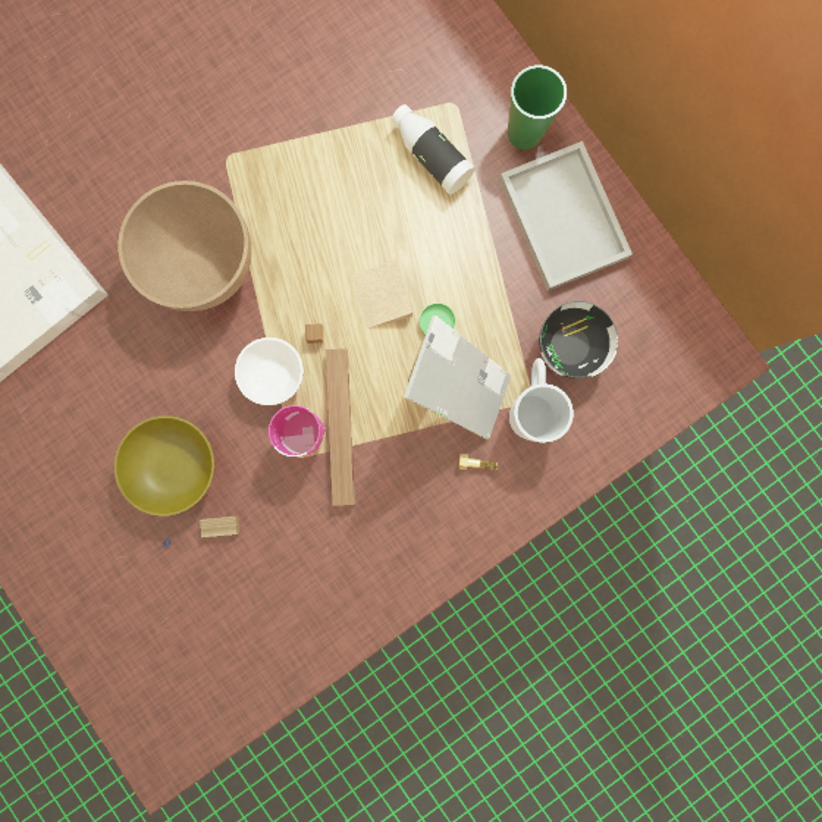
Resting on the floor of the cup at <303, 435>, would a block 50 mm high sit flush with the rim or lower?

Yes

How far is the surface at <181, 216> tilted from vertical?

35°

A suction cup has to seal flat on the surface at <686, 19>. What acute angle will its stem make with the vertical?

90°

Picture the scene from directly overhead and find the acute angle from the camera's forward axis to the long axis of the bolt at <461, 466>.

83°

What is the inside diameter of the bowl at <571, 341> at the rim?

101 mm

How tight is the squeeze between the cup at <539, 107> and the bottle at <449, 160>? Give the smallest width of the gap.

73 mm

